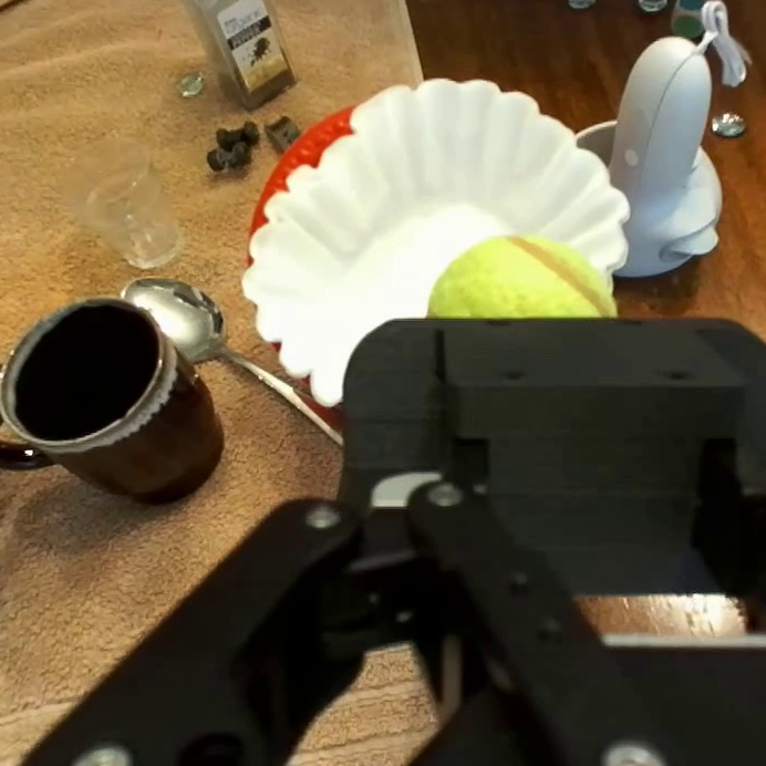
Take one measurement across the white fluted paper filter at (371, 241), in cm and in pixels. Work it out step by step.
Real span ≈ 15.1 cm
Edge pixels: (246, 296), (584, 150)
Span in pixels = √((584 - 246)² + (296 - 150)²) = 368 px
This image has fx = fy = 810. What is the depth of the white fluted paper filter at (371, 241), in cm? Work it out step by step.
Depth = focal length × real span / span in pixels = 810 × 15.1 / 368 = 33.2 cm
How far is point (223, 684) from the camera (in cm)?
8.6
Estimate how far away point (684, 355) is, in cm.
15.2
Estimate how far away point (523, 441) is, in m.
0.145
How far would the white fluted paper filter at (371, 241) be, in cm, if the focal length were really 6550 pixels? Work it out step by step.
Depth = focal length × real span / span in pixels = 6550 × 15.1 / 368 = 268.8 cm
